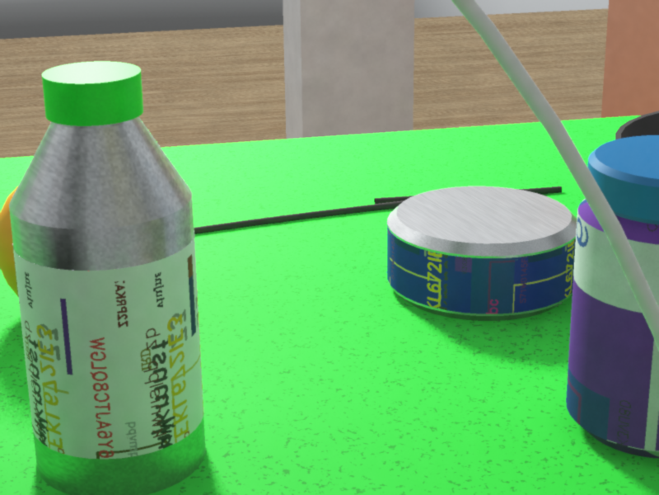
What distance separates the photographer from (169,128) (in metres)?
3.586

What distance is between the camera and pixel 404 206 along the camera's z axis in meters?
0.572

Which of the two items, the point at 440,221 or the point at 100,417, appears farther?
the point at 440,221

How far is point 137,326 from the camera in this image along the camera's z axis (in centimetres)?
39.2

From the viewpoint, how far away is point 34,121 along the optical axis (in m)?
3.670

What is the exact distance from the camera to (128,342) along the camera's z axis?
15.47 inches

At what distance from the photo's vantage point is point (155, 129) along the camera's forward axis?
11.717ft

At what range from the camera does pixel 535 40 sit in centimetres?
465.3

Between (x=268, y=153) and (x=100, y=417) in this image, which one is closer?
(x=100, y=417)

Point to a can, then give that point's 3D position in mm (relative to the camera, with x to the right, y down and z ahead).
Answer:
[482,252], at (63, 2, 525)

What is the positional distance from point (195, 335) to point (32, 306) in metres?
0.054

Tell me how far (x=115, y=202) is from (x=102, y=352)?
48 millimetres

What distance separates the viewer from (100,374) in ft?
1.296

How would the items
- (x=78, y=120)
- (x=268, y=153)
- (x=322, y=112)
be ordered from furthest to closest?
(x=322, y=112) > (x=268, y=153) > (x=78, y=120)

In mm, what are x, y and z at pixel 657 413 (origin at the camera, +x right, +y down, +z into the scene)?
(108, 55, 419)

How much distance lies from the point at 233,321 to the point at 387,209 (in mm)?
159

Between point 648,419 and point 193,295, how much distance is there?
156mm

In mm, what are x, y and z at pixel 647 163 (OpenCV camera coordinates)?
(103, -27, 412)
